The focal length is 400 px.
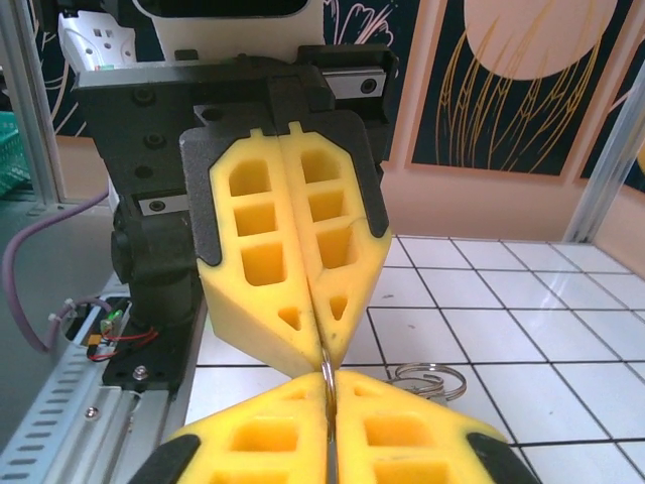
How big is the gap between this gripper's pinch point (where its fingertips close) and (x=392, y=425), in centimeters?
2.4

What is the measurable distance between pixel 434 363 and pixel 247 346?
374 mm

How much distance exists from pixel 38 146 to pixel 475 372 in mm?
704

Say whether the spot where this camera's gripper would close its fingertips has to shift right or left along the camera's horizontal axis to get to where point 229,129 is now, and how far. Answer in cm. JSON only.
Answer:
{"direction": "left", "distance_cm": 2.8}

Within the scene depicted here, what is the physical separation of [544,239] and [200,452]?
0.923m

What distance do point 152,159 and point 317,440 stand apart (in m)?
0.105

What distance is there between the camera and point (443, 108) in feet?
2.250

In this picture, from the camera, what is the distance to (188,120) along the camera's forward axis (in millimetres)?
123

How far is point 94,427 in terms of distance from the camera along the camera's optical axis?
32.8 centimetres

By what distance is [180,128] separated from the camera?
124mm

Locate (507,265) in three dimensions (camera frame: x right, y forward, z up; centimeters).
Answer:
(30.7, 65.7, -3.2)

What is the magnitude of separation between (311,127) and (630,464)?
435 mm

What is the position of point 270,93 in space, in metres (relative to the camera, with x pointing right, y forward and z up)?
(-0.015, 0.119, 0.046)

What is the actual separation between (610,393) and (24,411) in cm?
57.4

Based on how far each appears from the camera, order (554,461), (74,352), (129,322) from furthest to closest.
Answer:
(129,322), (74,352), (554,461)

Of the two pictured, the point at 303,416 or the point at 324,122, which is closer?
the point at 303,416

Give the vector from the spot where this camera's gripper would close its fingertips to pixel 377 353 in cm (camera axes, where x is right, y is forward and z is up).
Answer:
(5.9, 35.0, -8.5)

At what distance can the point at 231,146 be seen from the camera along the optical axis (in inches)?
4.30

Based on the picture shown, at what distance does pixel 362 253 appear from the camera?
10.6 cm

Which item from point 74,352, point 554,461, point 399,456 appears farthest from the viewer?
point 74,352

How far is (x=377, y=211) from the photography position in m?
0.111

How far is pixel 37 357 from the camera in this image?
1.269 feet

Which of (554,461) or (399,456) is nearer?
(399,456)

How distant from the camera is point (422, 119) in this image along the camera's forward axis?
690 mm

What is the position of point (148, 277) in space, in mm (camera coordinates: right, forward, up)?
(-164, 375, -30)

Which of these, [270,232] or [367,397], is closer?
[367,397]

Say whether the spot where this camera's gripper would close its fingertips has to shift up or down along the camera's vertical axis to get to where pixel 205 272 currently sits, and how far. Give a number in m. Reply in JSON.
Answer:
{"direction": "up", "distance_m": 0.028}
